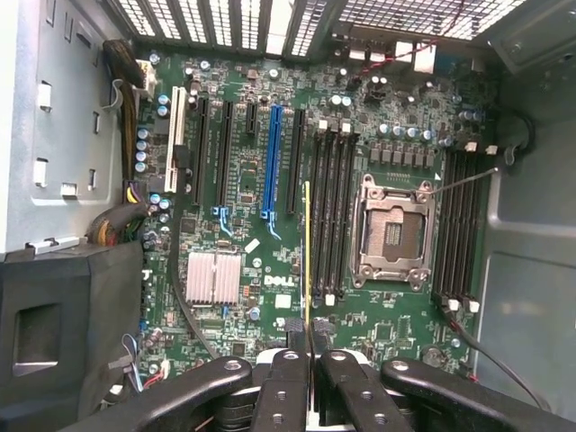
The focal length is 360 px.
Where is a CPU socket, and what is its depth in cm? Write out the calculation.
Location: (392, 231)
Endpoints: (389, 279), (395, 189)
Apparent span = √((395 − 389)² + (279 − 189)²) = 90 px
Actual span ≈ 8.2 cm
Distance = focal length × actual span / apparent span = 360 × 8.2 / 90 = 32.8 cm
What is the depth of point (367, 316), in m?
0.33
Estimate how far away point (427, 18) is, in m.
0.26
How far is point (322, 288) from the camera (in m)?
0.31
